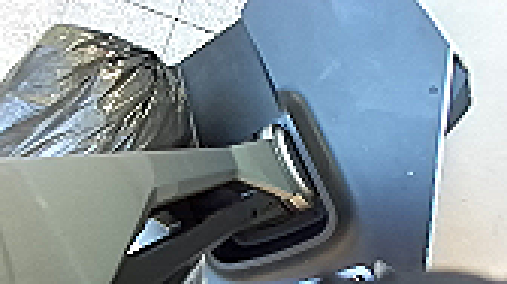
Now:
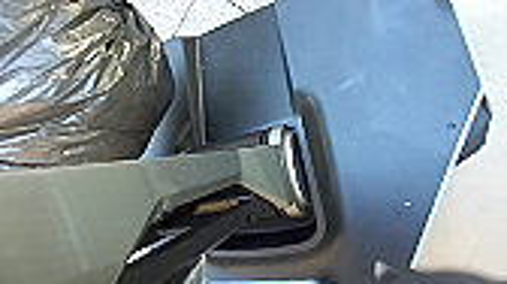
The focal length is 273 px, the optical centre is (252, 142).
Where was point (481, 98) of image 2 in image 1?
[452, 56]
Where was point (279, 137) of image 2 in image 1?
[270, 134]
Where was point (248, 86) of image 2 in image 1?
[234, 98]
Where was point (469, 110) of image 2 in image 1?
[444, 70]
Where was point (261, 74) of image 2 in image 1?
[243, 84]
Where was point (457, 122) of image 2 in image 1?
[438, 85]
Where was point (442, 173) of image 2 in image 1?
[436, 136]
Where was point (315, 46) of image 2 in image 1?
[288, 47]
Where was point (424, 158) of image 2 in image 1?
[414, 126]
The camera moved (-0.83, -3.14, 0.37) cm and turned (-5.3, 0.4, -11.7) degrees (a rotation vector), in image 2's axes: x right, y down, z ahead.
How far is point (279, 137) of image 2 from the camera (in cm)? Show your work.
Match in image 1: (270, 134)
Lens distortion: small
Corrected for the turn = (270, 134) rotated by (5.3, -0.4, 11.7) degrees = (272, 112)
Parallax in y = 112 - 137 = -25 px
Pixels from centre = 112 - 142 = -30 px
Depth = (focal length * move down - pixels from centre * move ahead) / parallax = (273 * (-3.14) - (-30) * 0.37) / (-25) = (-857.22 - (-11.1)) / (-25) = -846.12 / (-25) = 33.8 cm
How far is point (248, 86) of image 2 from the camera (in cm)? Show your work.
Match in image 1: (234, 98)
Lens distortion: small
Corrected for the turn = (234, 98) rotated by (5.3, -0.4, 11.7) degrees = (244, 69)
Parallax in y = 69 - 86 = -17 px
Pixels from centre = 69 - 142 = -73 px
Depth = (focal length * move down - pixels from centre * move ahead) / parallax = (273 * (-3.14) - (-73) * 0.37) / (-17) = (-857.22 - (-27.01)) / (-17) = -830.21 / (-17) = 48.8 cm
